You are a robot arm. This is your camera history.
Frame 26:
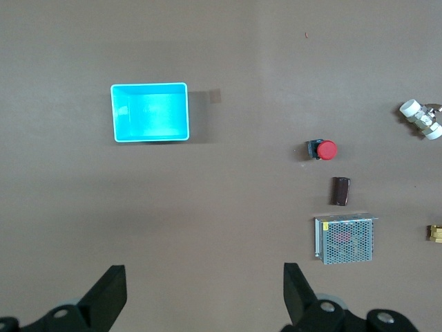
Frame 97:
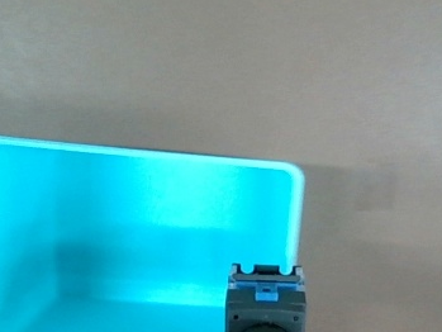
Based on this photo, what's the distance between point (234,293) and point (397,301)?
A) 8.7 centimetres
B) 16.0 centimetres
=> B
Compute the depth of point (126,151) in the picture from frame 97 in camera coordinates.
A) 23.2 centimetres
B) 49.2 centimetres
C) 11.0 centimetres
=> A
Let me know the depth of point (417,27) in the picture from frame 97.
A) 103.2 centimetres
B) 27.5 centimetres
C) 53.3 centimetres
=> B
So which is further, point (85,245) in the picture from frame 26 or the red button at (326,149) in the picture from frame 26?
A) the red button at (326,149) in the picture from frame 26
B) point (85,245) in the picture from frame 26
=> B
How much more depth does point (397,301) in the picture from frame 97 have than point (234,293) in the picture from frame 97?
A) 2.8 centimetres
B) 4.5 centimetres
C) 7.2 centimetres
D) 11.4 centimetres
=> D
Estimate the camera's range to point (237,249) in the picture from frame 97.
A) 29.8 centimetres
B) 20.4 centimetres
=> A
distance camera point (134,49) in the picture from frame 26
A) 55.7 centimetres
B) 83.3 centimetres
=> A
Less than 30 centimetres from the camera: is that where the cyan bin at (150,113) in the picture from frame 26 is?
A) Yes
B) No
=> B
